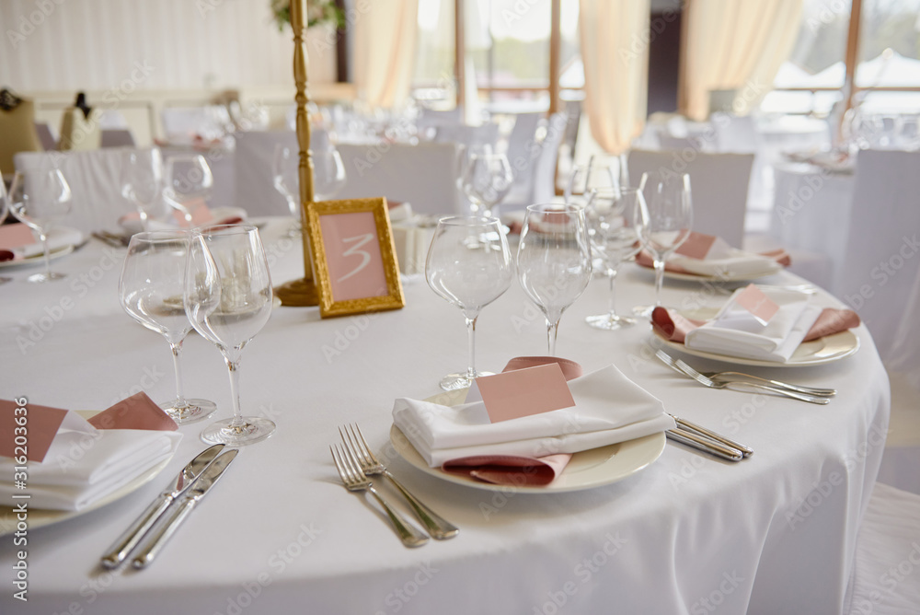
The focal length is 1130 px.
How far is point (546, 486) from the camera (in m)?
1.029
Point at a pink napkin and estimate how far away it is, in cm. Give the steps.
Pixel: (684, 326)
Opposite edges: (651, 324), (857, 322)
Span in the image = √((857 − 651)² + (324 − 322)²) = 206 px
Actual span ≈ 26.4 cm
Distance from the camera = focal length × actual span / span in the image = 1130 × 26.4 / 206 = 144.8 cm
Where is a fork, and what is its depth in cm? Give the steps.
Pixel: (741, 377)
Opposite edges: (655, 353), (835, 394)
Span in the image = √((835 − 655)² + (394 − 353)²) = 185 px
Actual span ≈ 21.7 cm
Distance from the camera = focal length × actual span / span in the image = 1130 × 21.7 / 185 = 132.5 cm
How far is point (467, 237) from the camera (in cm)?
125.0
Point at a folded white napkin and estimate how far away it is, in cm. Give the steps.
Pixel: (536, 432)
Opposite edges: (407, 435), (663, 410)
Span in the image = √((663 − 407)² + (435 − 410)²) = 257 px
Actual span ≈ 25.2 cm
Distance from the camera = focal length × actual span / span in the image = 1130 × 25.2 / 257 = 110.8 cm
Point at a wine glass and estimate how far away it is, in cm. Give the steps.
Pixel: (230, 311)
Opposite edges: (223, 225), (239, 446)
Span in the image = √((239 − 223)² + (446 − 225)²) = 222 px
Actual span ≈ 22.5 cm
Distance from the camera = focal length × actual span / span in the image = 1130 × 22.5 / 222 = 114.5 cm
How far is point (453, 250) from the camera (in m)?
1.260
